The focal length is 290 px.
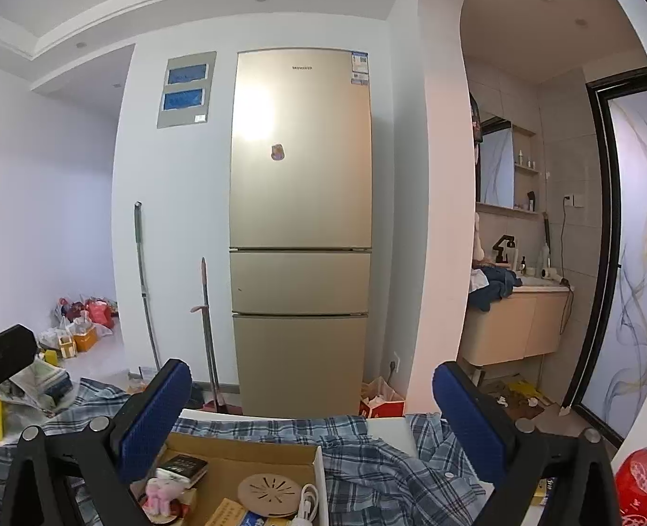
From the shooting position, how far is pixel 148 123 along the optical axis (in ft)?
4.522

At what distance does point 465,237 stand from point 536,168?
3.649 ft

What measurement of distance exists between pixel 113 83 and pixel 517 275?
12.043ft

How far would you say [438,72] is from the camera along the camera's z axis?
1.048m

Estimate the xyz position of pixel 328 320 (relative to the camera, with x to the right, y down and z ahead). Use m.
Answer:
(0.019, 0.219, 1.086)

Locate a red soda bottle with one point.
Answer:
[645,478]

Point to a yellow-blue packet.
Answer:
(245, 525)

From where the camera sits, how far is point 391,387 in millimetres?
1468

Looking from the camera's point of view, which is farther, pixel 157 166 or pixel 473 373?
pixel 473 373

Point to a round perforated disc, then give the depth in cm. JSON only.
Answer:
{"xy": [272, 488], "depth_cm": 26.8}

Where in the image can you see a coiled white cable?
(299, 525)

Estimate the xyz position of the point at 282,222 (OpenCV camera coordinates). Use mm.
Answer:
(-147, -147, 1028)

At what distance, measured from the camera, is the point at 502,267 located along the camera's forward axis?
1.279 metres

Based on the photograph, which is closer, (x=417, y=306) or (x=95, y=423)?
(x=95, y=423)

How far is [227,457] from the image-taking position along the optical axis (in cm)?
32.9

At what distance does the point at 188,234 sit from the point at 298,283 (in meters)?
0.831

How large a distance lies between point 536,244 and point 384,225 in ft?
3.799

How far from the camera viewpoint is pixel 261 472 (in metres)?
0.316

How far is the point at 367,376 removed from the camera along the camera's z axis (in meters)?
1.698

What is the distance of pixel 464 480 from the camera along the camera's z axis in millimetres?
263

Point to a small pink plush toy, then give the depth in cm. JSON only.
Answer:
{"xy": [159, 494], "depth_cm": 20.0}

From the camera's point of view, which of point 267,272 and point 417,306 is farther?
point 417,306
